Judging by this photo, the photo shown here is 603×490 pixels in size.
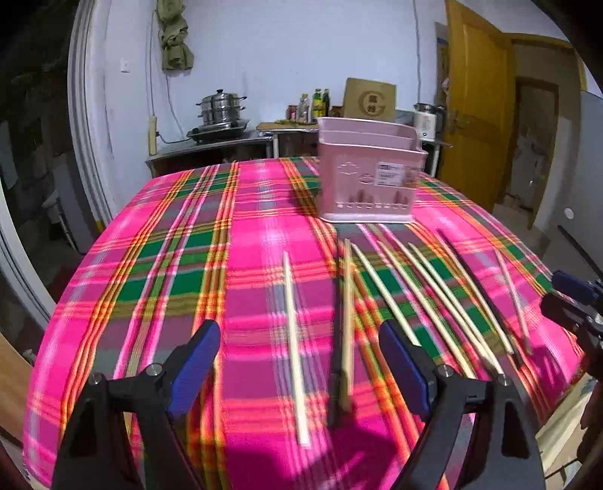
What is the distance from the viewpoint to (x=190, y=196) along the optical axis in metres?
0.415

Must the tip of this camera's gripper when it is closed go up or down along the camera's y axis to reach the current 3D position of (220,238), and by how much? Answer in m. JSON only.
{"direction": "up", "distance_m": 0.061}

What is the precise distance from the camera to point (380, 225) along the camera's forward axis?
1.028ft

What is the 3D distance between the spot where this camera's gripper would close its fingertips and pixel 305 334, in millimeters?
55

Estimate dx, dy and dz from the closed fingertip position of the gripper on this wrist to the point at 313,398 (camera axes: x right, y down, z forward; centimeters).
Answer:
(1.1, 6.0, 0.6)

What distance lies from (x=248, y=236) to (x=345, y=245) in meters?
0.122

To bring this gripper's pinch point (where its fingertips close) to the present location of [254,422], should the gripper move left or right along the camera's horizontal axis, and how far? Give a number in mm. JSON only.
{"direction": "left", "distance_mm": 28}

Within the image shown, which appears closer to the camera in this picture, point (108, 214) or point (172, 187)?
point (172, 187)

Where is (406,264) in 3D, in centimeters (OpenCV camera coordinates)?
(12.4, 0.6, 24.4)

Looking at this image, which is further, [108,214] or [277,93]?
[277,93]

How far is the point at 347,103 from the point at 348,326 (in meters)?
1.248

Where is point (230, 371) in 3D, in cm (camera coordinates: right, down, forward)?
(-4.9, 8.3, 15.1)

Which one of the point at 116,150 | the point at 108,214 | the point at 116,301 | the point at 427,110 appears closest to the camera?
the point at 116,301

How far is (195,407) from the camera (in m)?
0.126

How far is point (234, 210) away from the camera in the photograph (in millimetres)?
354

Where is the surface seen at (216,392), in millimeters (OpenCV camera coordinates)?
(-58, 94, 137)

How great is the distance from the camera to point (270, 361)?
0.524ft

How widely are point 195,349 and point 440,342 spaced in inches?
7.29

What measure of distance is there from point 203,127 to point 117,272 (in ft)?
3.665

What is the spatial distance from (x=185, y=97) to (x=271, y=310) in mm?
1739

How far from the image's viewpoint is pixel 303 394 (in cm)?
13.8

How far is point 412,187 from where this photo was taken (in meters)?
0.288

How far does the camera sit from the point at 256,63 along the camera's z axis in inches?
44.69

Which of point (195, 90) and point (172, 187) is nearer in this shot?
point (172, 187)

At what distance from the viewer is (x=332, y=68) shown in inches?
46.85

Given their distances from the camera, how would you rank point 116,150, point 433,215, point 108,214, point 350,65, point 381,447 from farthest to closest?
point 350,65
point 108,214
point 116,150
point 433,215
point 381,447

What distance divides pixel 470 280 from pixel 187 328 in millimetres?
304
